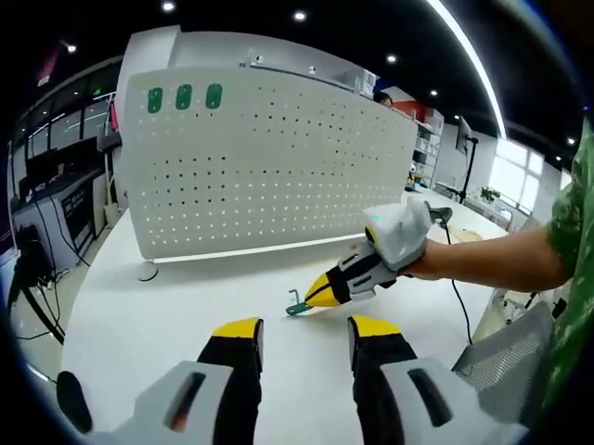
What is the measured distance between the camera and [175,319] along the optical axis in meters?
0.230

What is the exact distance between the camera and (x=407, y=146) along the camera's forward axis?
0.481 metres

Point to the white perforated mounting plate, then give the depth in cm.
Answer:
(269, 158), 34.2 cm

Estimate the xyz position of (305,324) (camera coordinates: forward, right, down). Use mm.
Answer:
(272, 5, 149)

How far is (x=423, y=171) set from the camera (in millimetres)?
3852

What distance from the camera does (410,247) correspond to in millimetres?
199

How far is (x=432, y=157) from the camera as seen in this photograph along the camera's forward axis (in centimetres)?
371.1

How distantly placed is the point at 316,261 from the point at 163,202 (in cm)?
33.2

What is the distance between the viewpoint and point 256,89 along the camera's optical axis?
0.268 meters

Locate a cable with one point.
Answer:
(454, 287)

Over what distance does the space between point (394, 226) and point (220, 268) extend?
1.042 ft

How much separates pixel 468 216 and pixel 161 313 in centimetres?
168.3

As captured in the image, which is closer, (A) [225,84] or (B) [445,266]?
(B) [445,266]

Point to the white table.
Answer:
(148, 306)

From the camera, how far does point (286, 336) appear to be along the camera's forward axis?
0.814ft

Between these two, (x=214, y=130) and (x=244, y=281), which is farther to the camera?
(x=244, y=281)

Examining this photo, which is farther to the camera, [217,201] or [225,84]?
[217,201]

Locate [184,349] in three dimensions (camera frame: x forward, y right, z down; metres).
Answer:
(0.192, -0.160, 0.165)

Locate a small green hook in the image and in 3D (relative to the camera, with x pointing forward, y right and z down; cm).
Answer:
(298,307), at (27.9, -0.6, 12.1)

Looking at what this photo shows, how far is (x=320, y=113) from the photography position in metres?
0.339

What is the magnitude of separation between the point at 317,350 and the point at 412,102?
5.019 m
